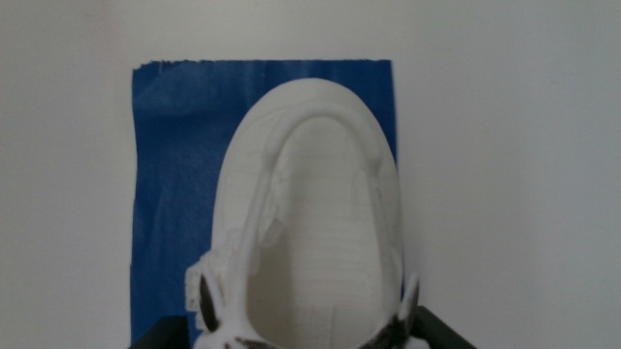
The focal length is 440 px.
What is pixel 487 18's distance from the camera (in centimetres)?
18.0

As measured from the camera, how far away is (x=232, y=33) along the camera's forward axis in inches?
6.97

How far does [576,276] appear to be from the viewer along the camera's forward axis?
18.5 cm

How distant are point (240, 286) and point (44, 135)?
10.5cm

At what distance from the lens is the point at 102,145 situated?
0.580 feet

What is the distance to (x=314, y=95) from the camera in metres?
0.172

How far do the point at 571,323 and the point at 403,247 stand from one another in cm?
7.9

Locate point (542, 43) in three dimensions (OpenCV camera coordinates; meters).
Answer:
(0.093, -0.055, 0.181)

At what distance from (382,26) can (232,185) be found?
0.088 meters

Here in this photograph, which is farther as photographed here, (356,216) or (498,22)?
(498,22)

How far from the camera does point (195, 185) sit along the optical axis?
17.8 cm

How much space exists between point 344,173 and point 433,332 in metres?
0.071

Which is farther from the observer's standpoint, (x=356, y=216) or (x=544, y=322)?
(x=544, y=322)

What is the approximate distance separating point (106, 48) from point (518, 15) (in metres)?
0.166

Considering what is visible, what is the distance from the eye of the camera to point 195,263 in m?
0.175

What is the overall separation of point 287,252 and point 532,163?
0.111 metres

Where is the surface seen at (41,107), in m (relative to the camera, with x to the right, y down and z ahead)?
(-0.108, -0.028, 0.174)

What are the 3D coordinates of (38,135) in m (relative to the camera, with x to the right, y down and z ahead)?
(-0.110, -0.017, 0.175)

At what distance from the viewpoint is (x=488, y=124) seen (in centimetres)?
18.2

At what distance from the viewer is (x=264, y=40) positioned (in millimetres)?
177
